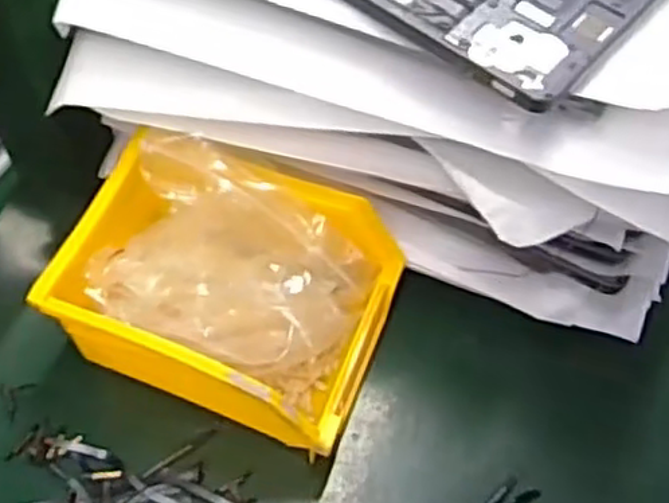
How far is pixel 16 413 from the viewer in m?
0.396

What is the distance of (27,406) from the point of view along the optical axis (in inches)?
15.69

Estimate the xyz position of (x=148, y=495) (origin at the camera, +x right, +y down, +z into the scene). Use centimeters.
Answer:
(-8.5, 11.0, 38.1)

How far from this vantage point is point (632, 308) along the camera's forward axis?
41.2 cm

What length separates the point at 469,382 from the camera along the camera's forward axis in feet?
1.481

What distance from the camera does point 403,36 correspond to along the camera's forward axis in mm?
335

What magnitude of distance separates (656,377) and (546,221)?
12.4 centimetres

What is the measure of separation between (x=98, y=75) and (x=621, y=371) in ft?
0.940

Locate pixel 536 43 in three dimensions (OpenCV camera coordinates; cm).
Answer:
(7.8, -8.1, 33.7)

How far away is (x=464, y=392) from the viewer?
0.448m

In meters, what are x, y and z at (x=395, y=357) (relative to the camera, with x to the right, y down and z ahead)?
(0.031, 0.055, 0.458)

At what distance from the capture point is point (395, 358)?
45.8 cm

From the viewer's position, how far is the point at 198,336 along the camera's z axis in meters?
0.396

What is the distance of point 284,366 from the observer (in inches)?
16.22
